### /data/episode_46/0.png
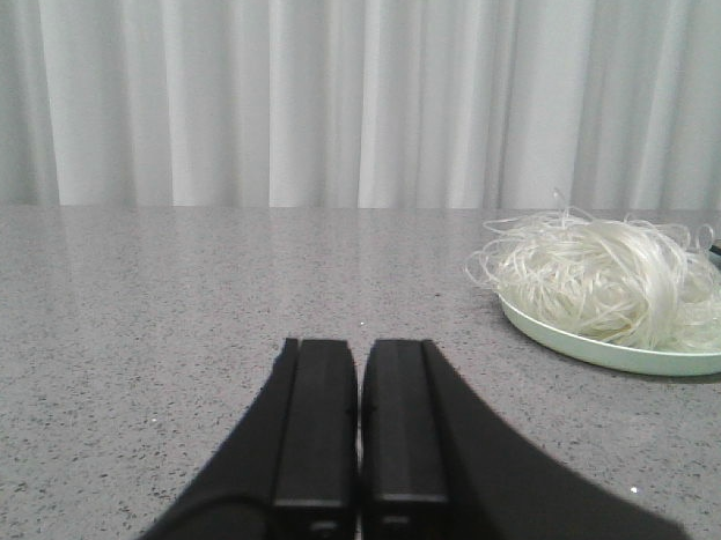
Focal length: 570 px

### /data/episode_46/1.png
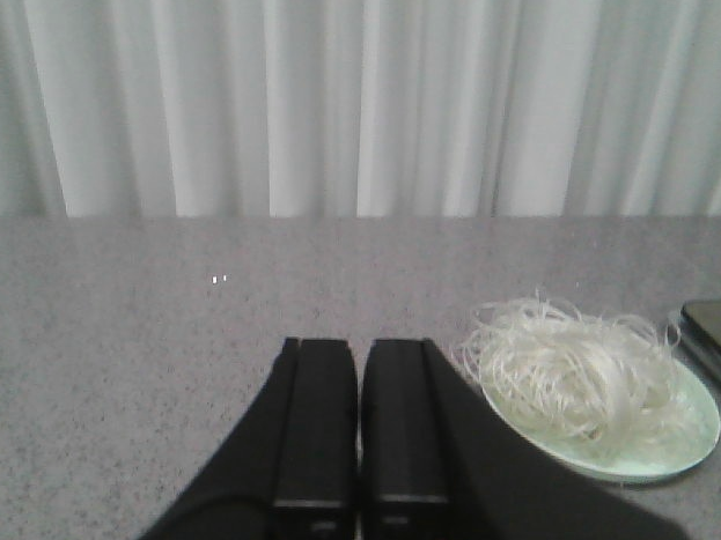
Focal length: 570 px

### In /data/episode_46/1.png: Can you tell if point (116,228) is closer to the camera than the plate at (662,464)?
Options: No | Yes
No

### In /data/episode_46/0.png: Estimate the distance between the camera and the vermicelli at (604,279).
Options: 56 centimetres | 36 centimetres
36 centimetres

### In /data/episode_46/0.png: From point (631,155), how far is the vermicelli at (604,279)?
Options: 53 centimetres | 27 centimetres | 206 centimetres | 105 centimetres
53 centimetres

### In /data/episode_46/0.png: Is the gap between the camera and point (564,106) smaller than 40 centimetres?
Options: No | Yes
No

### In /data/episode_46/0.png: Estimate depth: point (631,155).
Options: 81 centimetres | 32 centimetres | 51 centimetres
81 centimetres

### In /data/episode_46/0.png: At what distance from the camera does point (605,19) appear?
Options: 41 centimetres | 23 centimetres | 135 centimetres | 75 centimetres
75 centimetres

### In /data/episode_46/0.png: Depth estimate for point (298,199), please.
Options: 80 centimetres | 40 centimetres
80 centimetres

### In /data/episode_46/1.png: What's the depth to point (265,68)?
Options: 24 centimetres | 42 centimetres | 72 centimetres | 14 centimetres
72 centimetres

